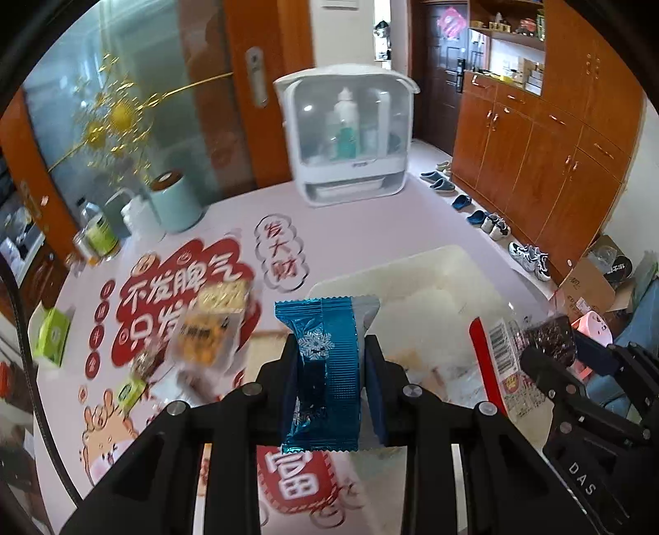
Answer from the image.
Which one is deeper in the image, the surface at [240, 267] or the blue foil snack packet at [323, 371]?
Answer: the surface at [240, 267]
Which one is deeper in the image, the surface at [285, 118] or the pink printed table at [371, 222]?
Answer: the pink printed table at [371, 222]
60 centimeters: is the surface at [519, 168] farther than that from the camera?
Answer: yes
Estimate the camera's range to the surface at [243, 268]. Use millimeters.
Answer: 442 millimeters
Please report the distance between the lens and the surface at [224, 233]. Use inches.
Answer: 20.3 inches
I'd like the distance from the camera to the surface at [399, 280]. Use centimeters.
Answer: 34.0 centimeters
